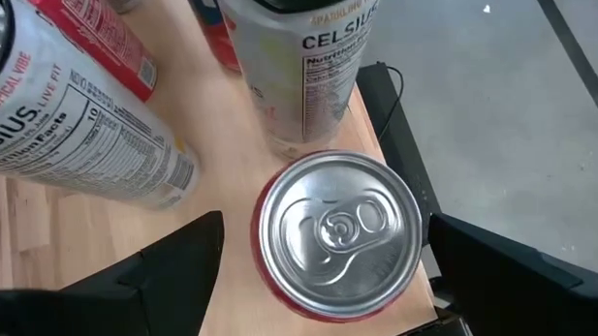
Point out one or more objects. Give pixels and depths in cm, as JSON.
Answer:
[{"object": "red can", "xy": [339, 234], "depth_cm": 10.4}]

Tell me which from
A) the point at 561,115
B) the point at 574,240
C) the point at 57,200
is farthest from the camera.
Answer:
the point at 561,115

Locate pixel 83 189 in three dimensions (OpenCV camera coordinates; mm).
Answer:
(-98, 10, 144)

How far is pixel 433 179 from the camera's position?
1272 millimetres

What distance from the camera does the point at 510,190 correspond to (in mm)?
1244

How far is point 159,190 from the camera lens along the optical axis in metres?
0.192

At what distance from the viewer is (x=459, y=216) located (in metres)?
1.232

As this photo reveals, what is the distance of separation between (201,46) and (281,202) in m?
0.208

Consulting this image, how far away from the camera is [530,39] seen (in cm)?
140.2

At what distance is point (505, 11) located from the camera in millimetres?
1443

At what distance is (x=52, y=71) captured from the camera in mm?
98

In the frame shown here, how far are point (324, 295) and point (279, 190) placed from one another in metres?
0.036

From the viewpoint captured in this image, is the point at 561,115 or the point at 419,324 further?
the point at 561,115

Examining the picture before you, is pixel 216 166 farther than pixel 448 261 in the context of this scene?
Yes

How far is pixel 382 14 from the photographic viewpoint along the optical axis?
4.745 feet

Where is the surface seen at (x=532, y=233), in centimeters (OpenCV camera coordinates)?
(91.4, 25.4, 120.2)

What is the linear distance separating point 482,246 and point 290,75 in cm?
8.2

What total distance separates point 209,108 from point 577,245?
1527 millimetres
